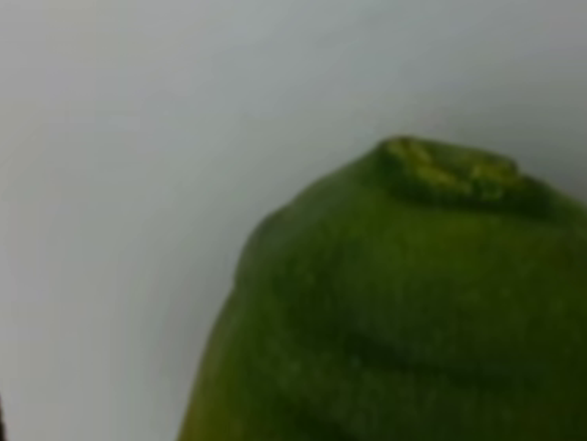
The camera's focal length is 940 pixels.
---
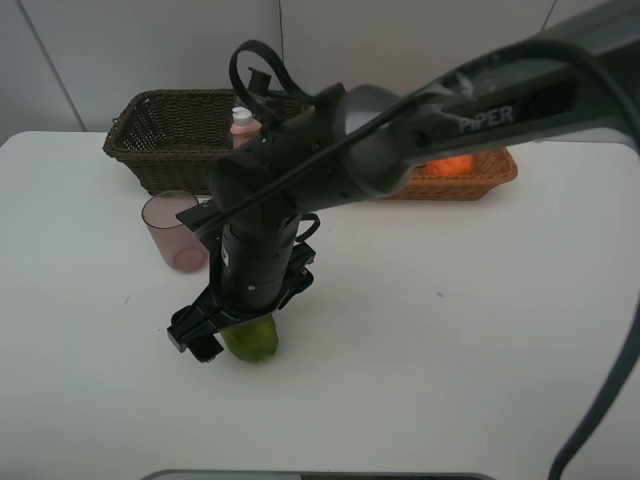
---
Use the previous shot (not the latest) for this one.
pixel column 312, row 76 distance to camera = 14 centimetres
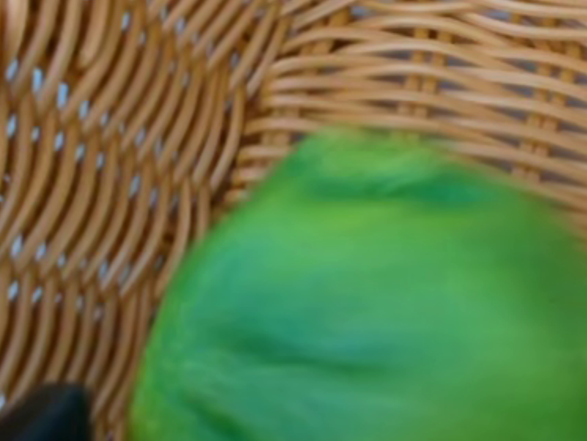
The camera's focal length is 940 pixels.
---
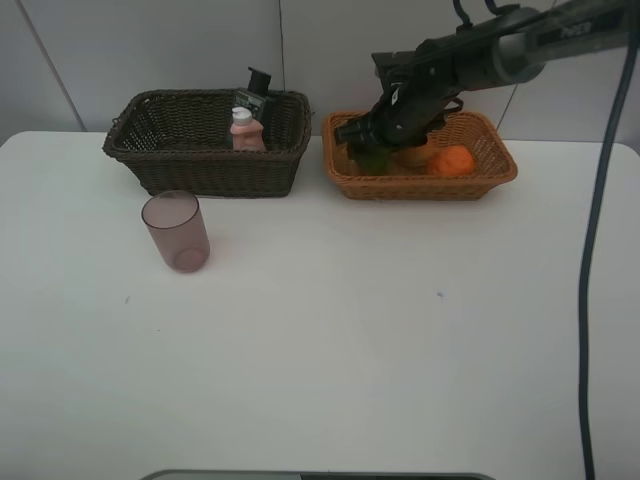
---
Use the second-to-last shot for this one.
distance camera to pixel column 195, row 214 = 19 centimetres
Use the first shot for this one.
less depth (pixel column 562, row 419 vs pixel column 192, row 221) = pixel column 562, row 419
